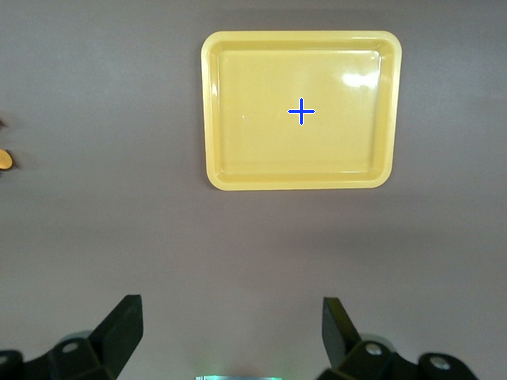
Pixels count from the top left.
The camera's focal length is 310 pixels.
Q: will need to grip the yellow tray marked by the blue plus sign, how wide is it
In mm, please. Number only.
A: 332
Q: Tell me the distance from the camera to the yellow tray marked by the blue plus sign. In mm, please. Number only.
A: 550
